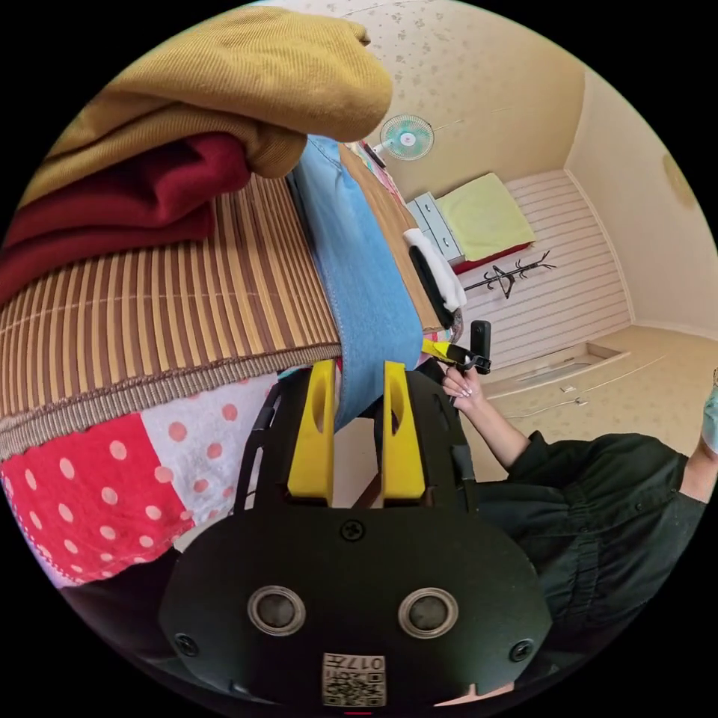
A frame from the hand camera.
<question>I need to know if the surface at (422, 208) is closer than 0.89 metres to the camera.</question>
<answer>no</answer>
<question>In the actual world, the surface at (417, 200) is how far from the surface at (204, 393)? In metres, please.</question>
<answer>~2.99 metres</answer>
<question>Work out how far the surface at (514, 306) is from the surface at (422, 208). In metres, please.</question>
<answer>~1.77 metres</answer>
